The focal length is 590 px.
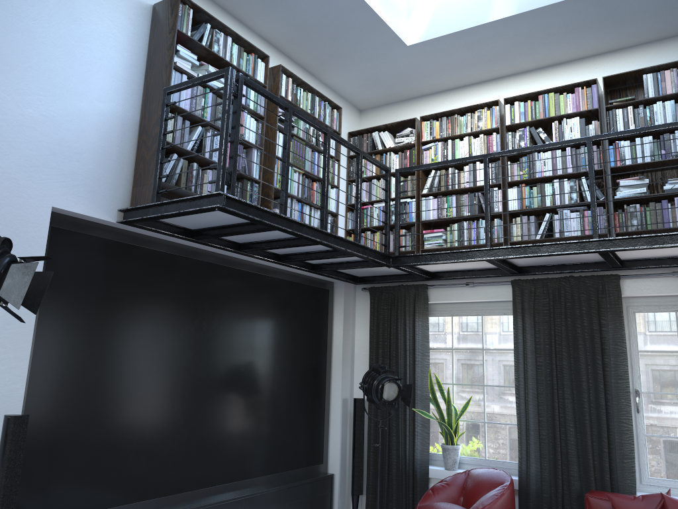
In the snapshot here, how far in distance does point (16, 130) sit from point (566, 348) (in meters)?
4.54

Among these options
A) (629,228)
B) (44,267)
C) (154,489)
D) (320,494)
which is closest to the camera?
(44,267)

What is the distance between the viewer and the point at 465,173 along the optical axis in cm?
586

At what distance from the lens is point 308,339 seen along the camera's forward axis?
5.90m

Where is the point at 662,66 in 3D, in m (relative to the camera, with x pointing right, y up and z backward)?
(2.80, 1.42, -5.07)

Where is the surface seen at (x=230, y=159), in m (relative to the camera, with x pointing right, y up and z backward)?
(-0.68, 0.45, -3.67)

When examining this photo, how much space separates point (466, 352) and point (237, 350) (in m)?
2.32

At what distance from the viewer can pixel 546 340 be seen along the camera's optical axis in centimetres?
528

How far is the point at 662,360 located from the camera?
4962mm

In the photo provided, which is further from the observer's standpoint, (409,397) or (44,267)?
(409,397)

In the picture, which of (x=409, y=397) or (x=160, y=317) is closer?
(x=160, y=317)

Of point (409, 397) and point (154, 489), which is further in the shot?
point (409, 397)

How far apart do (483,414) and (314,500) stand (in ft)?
5.94

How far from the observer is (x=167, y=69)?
4.17 m

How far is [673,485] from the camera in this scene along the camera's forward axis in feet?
15.5

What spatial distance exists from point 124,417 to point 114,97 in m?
2.20

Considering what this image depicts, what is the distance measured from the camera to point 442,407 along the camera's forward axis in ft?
19.4

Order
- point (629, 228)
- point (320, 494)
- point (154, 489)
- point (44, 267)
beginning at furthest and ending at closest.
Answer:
point (320, 494)
point (629, 228)
point (154, 489)
point (44, 267)

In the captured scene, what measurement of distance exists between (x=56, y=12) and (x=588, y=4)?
4.07 metres

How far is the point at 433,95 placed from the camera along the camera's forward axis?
6550mm

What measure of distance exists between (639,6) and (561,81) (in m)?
1.03

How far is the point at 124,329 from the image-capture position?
13.4 feet

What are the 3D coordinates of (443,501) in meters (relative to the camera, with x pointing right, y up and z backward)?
(0.89, -2.32, -5.03)
